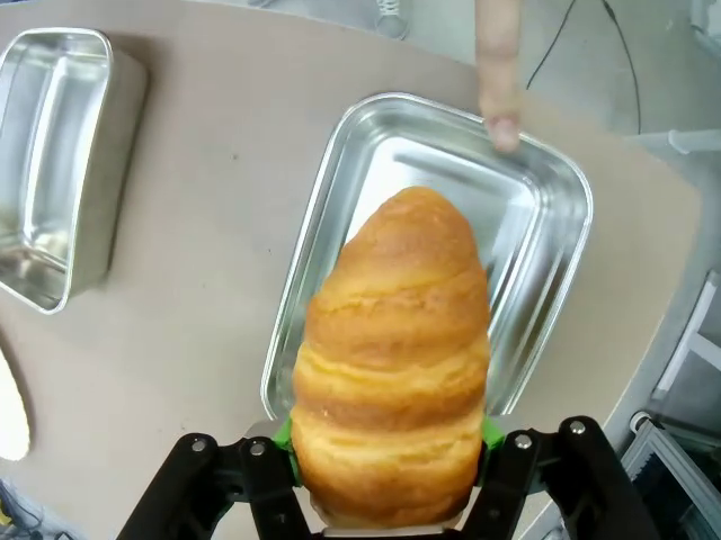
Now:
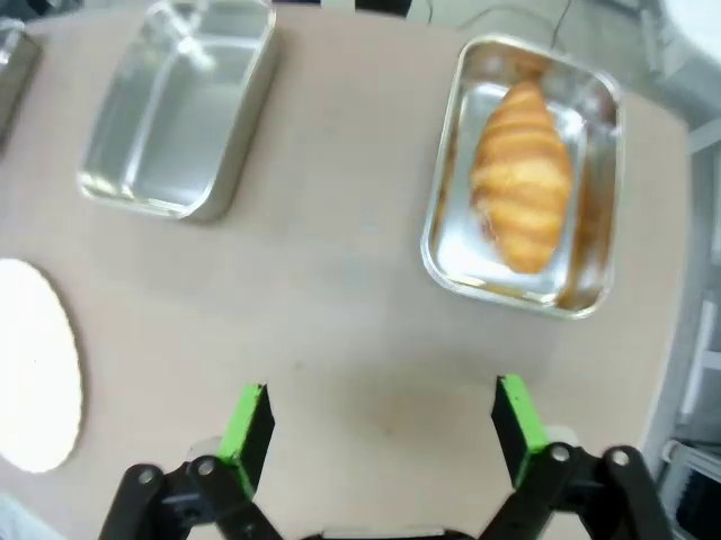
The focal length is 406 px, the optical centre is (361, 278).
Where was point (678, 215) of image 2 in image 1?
[646, 325]
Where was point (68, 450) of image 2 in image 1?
[24, 449]
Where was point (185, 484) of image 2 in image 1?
on the gripper
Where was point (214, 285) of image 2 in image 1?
[105, 343]
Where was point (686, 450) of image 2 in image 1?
[652, 429]
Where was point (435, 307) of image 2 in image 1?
hidden
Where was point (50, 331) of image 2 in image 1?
out of view
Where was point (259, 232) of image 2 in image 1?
[135, 300]
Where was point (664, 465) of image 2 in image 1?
[631, 435]
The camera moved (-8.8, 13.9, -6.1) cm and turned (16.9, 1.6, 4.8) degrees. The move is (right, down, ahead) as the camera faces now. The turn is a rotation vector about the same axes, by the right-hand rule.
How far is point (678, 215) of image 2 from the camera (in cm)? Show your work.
In image 1: (646, 325)
Lens distortion: too large to triangulate
Estimated depth ≈ 28.1 cm
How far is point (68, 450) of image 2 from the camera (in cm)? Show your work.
In image 1: (24, 449)
Lens distortion: too large to triangulate
Estimated depth ≈ 28.6 cm
